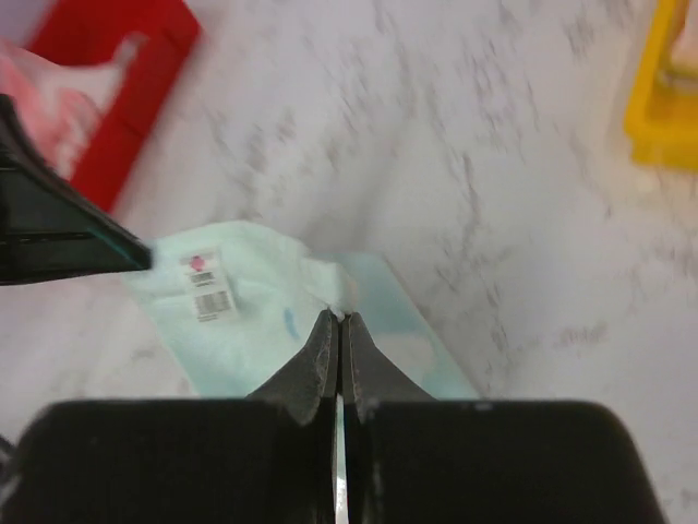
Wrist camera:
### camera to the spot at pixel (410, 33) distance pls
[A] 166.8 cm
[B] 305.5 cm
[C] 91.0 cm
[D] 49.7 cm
D

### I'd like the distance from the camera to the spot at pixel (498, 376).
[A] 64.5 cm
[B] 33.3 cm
B

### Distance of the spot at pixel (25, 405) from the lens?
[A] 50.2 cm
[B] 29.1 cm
A

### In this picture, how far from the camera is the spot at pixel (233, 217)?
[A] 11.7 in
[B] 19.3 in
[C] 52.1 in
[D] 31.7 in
B

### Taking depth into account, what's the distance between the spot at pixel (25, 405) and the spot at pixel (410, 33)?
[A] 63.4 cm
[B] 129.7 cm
A

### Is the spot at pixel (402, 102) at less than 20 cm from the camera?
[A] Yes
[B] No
B

